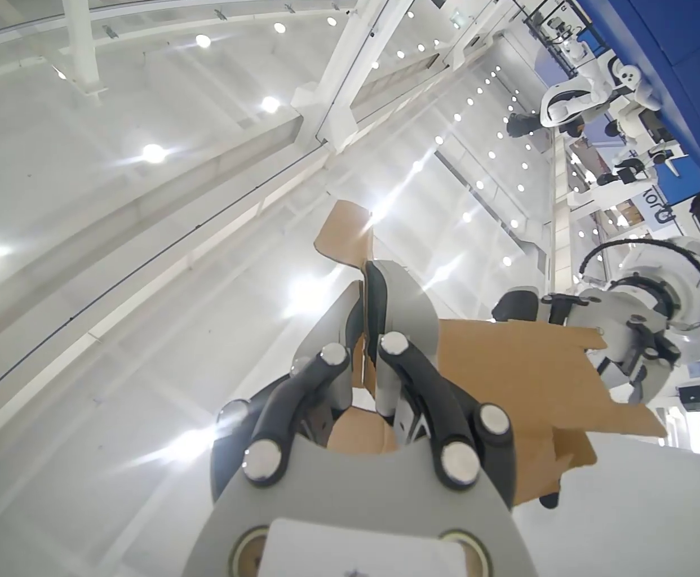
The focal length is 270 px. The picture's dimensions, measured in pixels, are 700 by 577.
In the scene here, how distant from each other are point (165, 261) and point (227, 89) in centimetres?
279.2

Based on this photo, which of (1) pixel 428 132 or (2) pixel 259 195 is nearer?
(2) pixel 259 195

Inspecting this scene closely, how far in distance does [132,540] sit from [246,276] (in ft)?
10.195

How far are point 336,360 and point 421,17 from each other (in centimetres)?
833.0

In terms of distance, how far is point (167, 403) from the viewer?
3.031 metres

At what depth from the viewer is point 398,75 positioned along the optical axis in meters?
5.546

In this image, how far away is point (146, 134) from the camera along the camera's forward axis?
310.5cm

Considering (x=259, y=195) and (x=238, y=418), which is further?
(x=259, y=195)

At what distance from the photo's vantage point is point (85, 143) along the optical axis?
2.790 meters

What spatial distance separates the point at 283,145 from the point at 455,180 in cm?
346.2

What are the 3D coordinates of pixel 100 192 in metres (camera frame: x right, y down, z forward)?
(-2.689, -1.031, 2.743)

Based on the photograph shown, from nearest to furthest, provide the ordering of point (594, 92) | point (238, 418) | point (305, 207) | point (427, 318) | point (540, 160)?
point (238, 418), point (427, 318), point (594, 92), point (305, 207), point (540, 160)

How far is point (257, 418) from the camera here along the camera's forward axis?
76 millimetres

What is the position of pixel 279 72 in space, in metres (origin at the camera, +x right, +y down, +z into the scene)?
(-1.170, -3.682, 4.304)

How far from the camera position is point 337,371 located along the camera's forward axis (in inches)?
3.26

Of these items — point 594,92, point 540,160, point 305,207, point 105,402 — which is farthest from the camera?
point 540,160

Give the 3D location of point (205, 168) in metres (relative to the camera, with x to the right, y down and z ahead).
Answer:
(-1.861, -1.578, 3.416)

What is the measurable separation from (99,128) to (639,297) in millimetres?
4567

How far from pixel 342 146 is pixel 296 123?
85.7 centimetres

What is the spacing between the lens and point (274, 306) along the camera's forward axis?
12.296ft

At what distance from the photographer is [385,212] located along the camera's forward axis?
4.657m

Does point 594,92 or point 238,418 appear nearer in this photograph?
point 238,418

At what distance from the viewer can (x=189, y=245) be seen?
3.161 m
